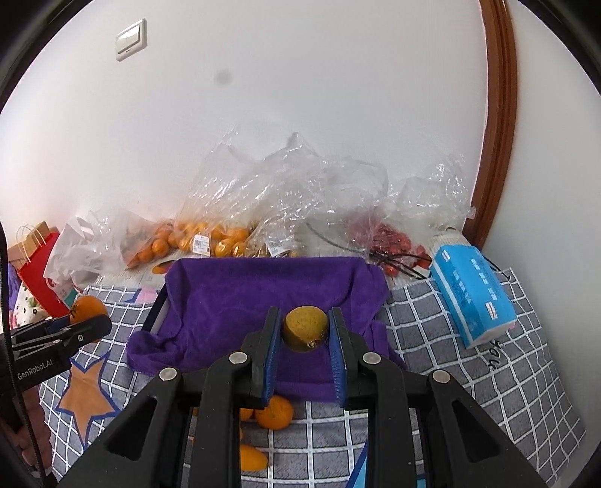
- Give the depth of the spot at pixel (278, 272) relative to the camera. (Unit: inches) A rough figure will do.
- Roughly 15 in from the viewpoint.
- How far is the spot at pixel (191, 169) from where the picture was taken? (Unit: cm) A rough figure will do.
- Estimated at 43 cm.
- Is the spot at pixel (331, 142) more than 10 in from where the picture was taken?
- yes
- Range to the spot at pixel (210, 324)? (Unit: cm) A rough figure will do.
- It's roughly 31 cm from the lens.
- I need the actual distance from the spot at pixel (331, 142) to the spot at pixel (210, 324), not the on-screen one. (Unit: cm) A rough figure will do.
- roughly 39 cm
